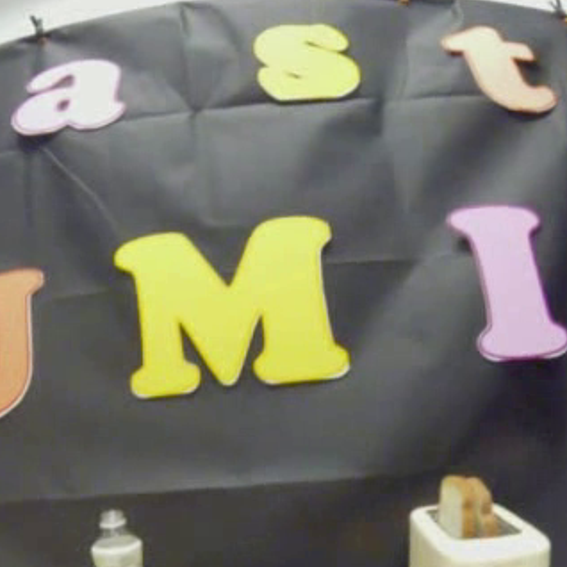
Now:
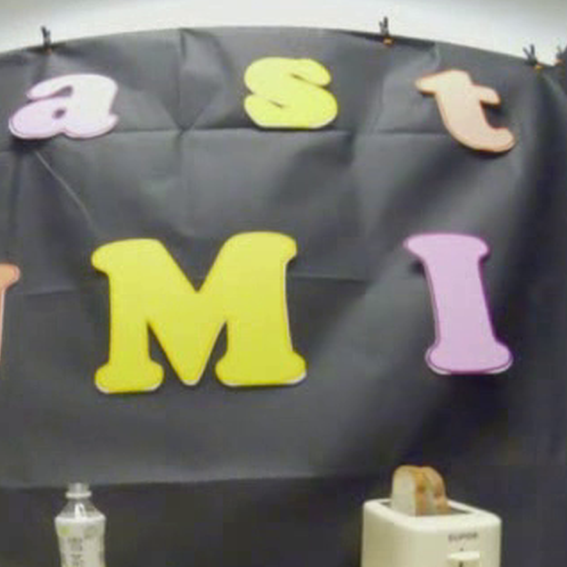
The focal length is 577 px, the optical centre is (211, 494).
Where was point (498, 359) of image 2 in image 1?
[554, 342]
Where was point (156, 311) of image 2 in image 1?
[186, 309]
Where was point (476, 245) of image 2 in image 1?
[525, 217]
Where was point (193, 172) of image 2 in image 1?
[212, 156]
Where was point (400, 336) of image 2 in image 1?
[449, 319]
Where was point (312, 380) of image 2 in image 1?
[357, 373]
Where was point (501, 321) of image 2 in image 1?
[557, 299]
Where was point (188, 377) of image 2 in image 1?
[225, 376]
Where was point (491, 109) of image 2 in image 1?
[526, 66]
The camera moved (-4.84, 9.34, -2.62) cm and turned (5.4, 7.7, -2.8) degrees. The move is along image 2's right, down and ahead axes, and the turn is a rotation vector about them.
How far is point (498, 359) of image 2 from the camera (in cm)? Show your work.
Match in image 1: (554, 342)
Lens distortion: too large to triangulate
Depth by eye ≈ 91.7 cm
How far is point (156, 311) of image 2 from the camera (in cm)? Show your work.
Match in image 1: (186, 309)
Lens distortion: too large to triangulate
Depth by eye ≈ 92.5 cm
